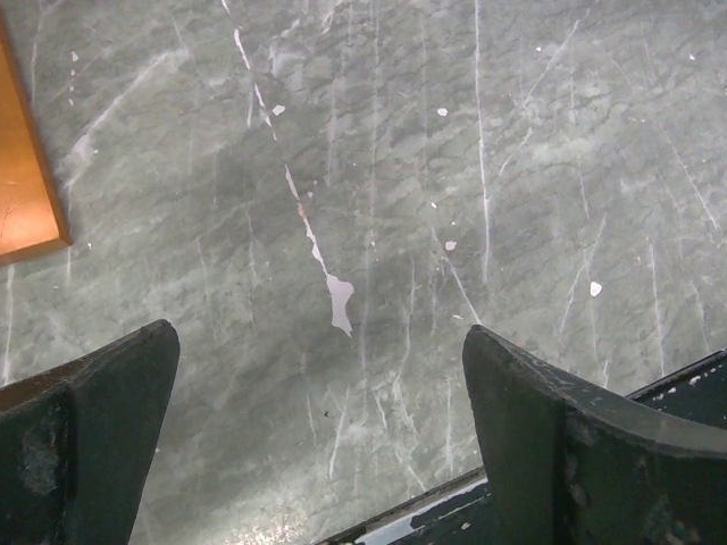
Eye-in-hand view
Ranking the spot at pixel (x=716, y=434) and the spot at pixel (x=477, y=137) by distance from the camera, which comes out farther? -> Between the spot at pixel (x=716, y=434) and the spot at pixel (x=477, y=137), the more distant from the lens is the spot at pixel (x=477, y=137).
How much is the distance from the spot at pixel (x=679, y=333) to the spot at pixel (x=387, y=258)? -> The 3D distance between the spot at pixel (x=679, y=333) and the spot at pixel (x=387, y=258) comes to 21.2 cm.
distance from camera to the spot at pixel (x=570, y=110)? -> Looking through the camera, the spot at pixel (x=570, y=110) is about 36.3 cm away.
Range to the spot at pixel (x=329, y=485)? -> In camera coordinates, the spot at pixel (x=329, y=485) has a depth of 27.7 cm.
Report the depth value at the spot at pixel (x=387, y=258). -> The depth of the spot at pixel (x=387, y=258) is 31.1 cm.
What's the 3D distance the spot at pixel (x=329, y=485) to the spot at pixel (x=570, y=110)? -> The segment joining the spot at pixel (x=329, y=485) and the spot at pixel (x=570, y=110) has a length of 30.5 cm.
